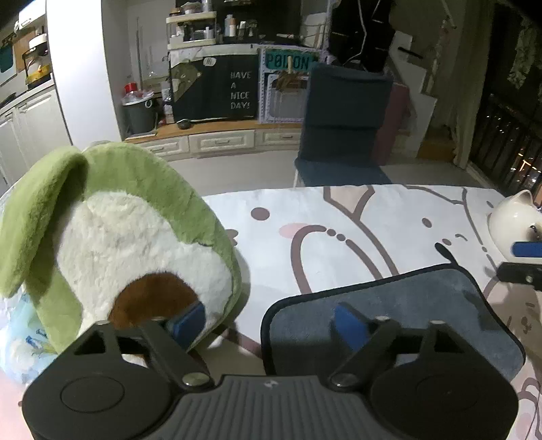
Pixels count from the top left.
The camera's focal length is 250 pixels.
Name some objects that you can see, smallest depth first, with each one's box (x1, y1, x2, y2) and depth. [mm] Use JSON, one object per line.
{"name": "green avocado plush toy", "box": [0, 143, 241, 352], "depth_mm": 126}
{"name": "dark gray mat", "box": [261, 264, 525, 380], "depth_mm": 208}
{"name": "dark blue chair", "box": [295, 64, 392, 186], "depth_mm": 831}
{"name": "black chalkboard sign", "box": [170, 55, 259, 121], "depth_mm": 1426}
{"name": "gray bucket", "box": [124, 96, 156, 134], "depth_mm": 1430}
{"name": "white drawer cabinet", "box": [139, 136, 189, 160], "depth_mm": 1609}
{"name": "white drawer cabinet", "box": [189, 130, 255, 153], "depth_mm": 1642}
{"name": "white drawer cabinet", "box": [255, 128, 301, 150], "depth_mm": 1706}

